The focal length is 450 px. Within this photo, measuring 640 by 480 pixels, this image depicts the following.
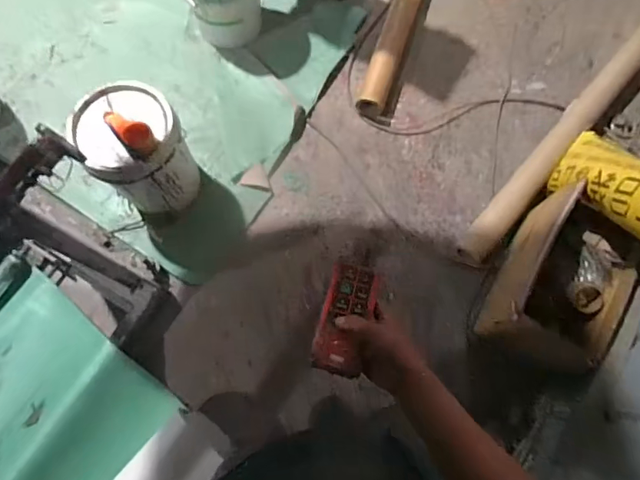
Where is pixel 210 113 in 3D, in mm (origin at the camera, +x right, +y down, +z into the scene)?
(-436, -502, 1779)

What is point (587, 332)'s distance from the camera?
51.57 inches

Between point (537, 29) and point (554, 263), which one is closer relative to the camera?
point (554, 263)

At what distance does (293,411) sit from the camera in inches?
57.16

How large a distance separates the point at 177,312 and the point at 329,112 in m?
0.939

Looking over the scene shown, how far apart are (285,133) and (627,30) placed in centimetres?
143.7

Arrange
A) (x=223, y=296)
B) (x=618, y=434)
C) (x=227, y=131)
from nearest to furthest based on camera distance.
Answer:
1. (x=618, y=434)
2. (x=223, y=296)
3. (x=227, y=131)

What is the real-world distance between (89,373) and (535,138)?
1776 mm

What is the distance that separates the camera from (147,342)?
4.776ft

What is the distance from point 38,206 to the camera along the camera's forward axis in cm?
154.1

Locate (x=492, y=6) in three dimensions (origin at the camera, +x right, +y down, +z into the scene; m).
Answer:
(0.726, -0.980, 1.895)

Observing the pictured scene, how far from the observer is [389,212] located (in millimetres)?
1650

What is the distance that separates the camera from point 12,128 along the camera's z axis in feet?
5.814

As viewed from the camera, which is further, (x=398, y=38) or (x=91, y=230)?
(x=398, y=38)

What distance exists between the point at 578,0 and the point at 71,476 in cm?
262.7

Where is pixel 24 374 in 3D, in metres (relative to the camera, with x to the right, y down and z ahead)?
(-0.965, 0.439, 1.443)

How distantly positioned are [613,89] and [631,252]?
2.559 ft

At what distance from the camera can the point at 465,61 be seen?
1.806 meters

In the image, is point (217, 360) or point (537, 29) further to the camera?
point (537, 29)

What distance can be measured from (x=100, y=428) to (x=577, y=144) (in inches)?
73.41

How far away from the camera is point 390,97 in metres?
1.750

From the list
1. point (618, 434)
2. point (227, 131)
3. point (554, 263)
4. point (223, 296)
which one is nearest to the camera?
point (618, 434)

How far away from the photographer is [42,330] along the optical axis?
1.483 metres
